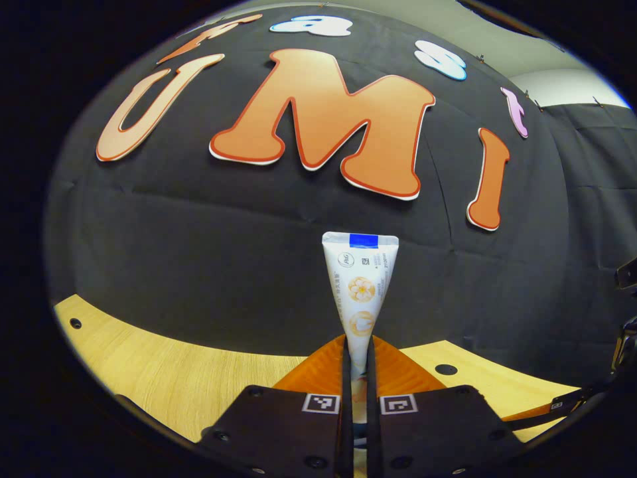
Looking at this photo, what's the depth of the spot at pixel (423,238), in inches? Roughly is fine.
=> The spot at pixel (423,238) sits about 16 in away.
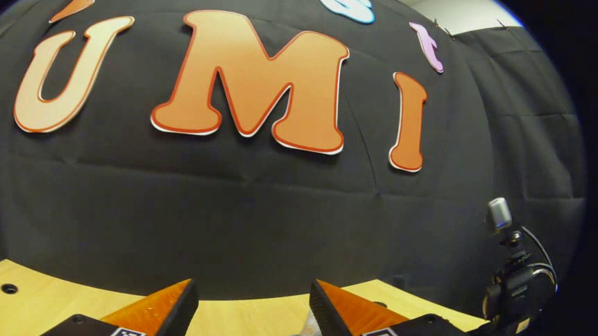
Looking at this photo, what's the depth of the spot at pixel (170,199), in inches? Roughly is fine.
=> The spot at pixel (170,199) sits about 14 in away.
